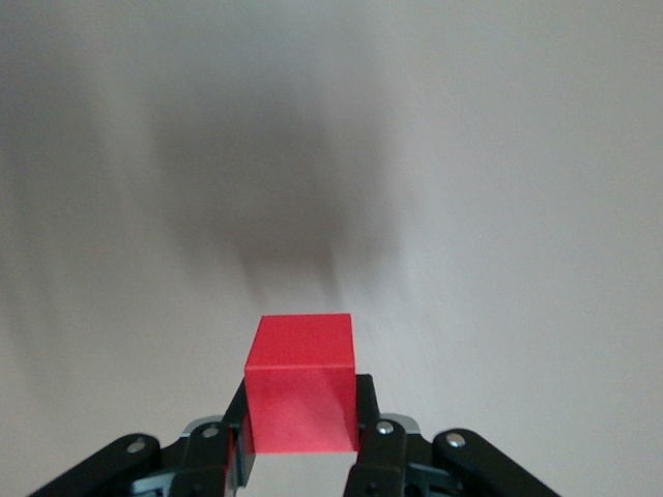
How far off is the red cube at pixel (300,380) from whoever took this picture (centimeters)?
~12.4 centimeters
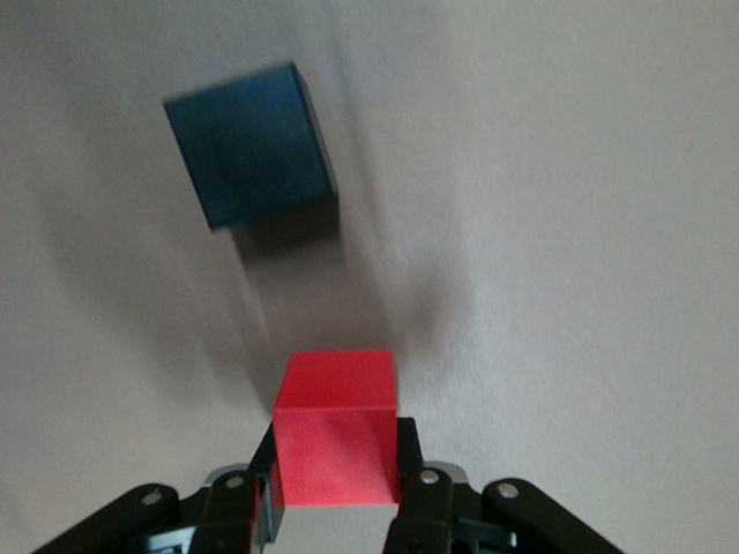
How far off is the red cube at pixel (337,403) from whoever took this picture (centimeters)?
~12.4 centimeters
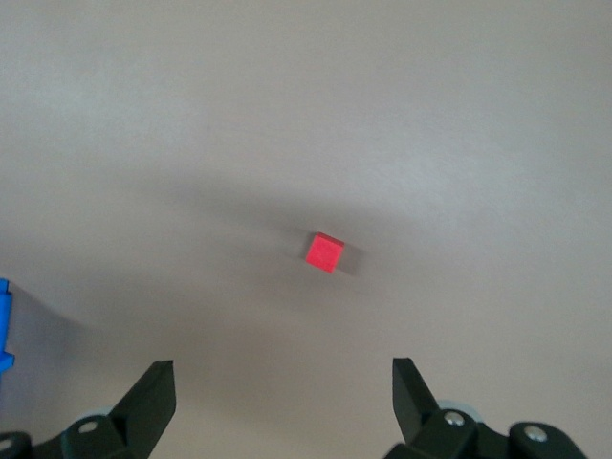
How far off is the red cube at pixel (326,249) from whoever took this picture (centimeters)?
~44.3 centimeters
